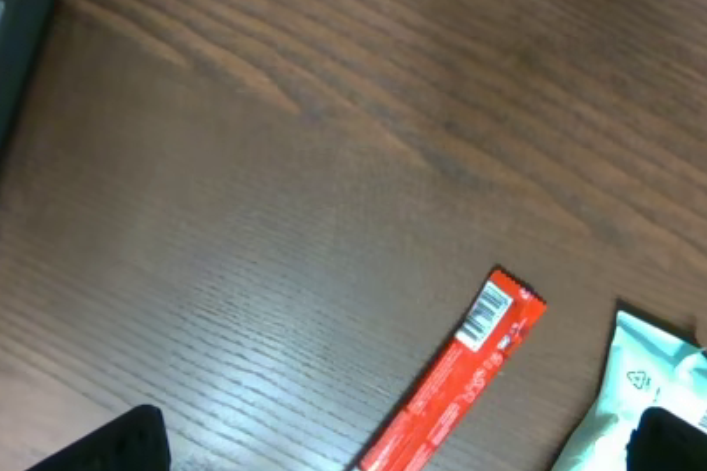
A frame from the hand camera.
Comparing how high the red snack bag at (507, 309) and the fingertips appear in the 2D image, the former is higher.
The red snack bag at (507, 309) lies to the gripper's right.
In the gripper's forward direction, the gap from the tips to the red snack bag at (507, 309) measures 0.169 meters.
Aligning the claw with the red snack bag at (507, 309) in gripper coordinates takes 0.057 meters to the right and 0.084 meters down.
